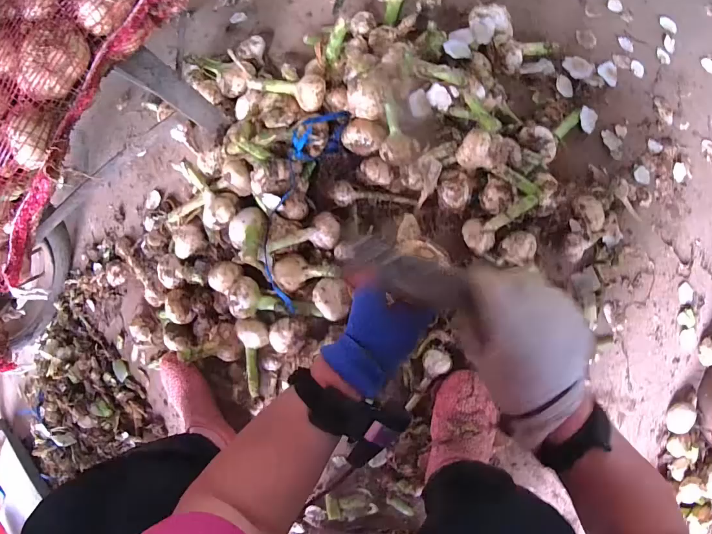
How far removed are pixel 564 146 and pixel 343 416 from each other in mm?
460

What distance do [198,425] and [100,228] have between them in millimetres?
426

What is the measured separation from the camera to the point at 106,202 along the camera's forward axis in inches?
26.17

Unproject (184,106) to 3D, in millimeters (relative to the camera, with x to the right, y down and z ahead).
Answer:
(-240, -217, 476)

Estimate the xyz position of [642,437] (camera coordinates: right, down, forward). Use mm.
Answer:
(457, 283, 477)

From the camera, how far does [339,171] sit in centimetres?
57.9

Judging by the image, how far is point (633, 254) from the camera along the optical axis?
490 mm

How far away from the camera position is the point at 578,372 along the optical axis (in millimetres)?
256

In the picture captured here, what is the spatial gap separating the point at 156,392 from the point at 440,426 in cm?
50.7

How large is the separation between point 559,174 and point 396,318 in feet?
1.22

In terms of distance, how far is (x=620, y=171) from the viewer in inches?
19.42

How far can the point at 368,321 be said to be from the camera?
335mm

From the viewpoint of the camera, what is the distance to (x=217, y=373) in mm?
608

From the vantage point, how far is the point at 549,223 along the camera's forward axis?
20.40 inches

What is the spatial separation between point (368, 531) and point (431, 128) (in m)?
0.63

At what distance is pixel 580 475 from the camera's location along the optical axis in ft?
0.80

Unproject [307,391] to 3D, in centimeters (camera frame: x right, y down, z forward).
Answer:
(-4.2, 10.3, 31.8)

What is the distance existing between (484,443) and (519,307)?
31.9cm
